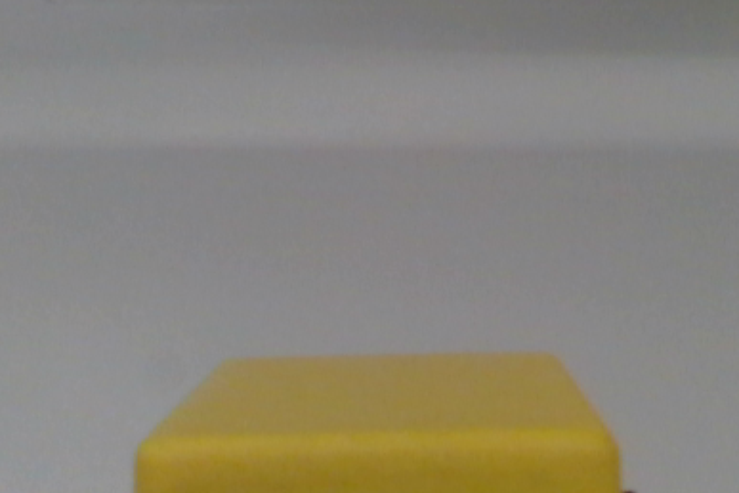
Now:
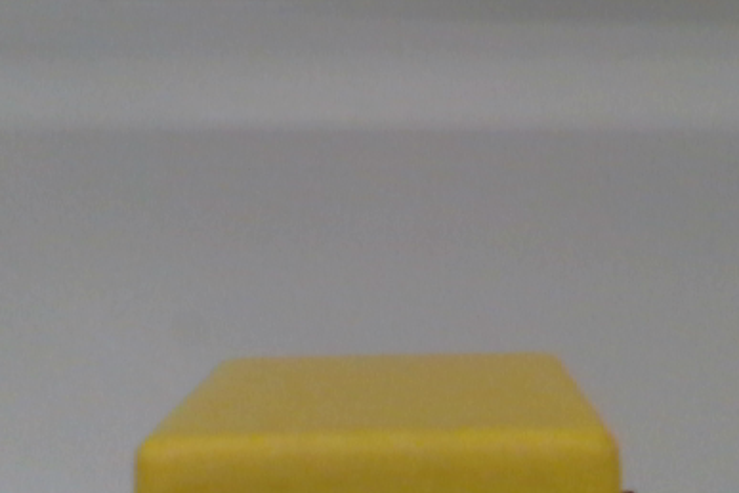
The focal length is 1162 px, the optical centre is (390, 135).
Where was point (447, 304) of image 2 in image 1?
[454, 341]
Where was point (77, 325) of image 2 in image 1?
[40, 365]
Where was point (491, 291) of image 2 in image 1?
[503, 326]
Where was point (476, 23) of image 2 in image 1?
[486, 28]
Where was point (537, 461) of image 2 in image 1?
moved
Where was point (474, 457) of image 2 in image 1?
moved
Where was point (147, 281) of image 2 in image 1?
[119, 316]
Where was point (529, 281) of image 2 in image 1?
[546, 316]
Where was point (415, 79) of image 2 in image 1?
[418, 89]
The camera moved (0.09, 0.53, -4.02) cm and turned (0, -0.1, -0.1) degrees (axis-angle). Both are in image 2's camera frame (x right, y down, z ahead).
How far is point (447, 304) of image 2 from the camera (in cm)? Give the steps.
In image 1: (454, 341)
Lens distortion: small
Without the rotation = (454, 341) rotated by (0, 0.1, 0.1) degrees = (456, 341)
Disparity in y = 341 - 304 = 37 px
Pixels from centre = 341 - 135 = 206 px
Depth = (focal length * move down - pixels from centre * move ahead) / disparity = (1162 * 0.53 - 206 * (-4.02)) / 37 = (615.86 - (-828.12)) / 37 = 1443.98 / 37 = 39.0 cm
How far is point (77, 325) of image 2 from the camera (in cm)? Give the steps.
In image 1: (40, 365)
Lens distortion: small
Without the rotation = (40, 365) rotated by (0, 0.1, 0.1) degrees = (42, 364)
Disparity in y = 364 - 325 = 39 px
Pixels from centre = 364 - 135 = 229 px
Depth = (focal length * move down - pixels from centre * move ahead) / disparity = (1162 * 0.53 - 229 * (-4.02)) / 39 = (615.86 - (-920.58)) / 39 = 1536.44 / 39 = 39.4 cm
